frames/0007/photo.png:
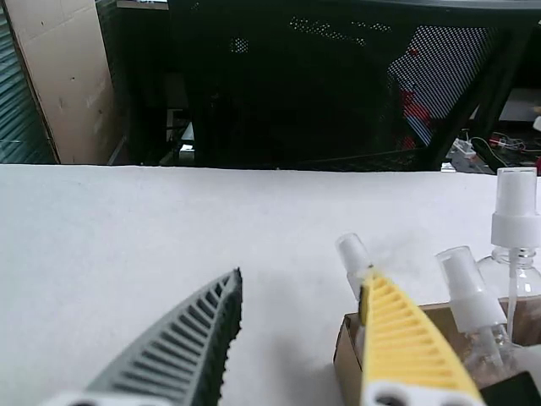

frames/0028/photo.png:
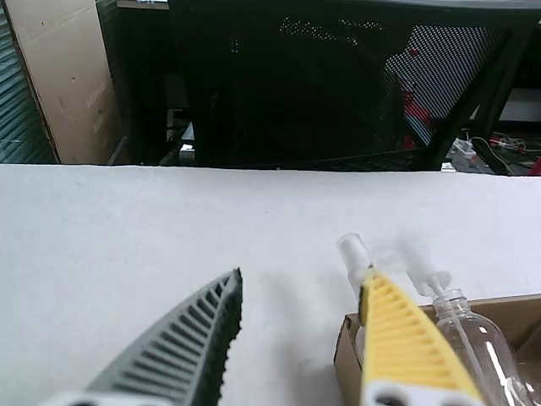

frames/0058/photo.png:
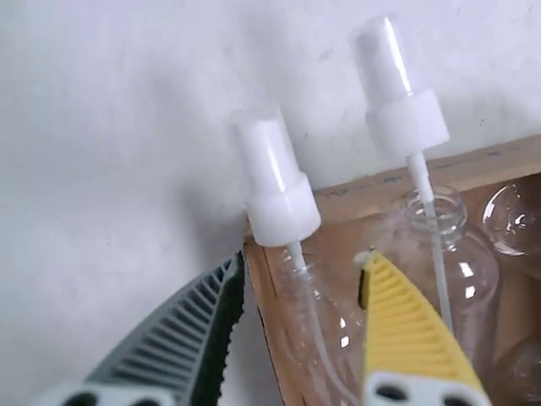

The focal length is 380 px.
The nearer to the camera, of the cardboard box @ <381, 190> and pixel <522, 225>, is the cardboard box @ <381, 190>.
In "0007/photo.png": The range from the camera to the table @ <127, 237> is 34.8 centimetres.
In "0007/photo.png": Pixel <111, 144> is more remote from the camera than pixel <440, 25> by 89.1 centimetres.
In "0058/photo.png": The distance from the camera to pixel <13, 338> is 18.3 centimetres.
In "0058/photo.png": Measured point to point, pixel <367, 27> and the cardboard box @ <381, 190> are 7.2 centimetres apart.
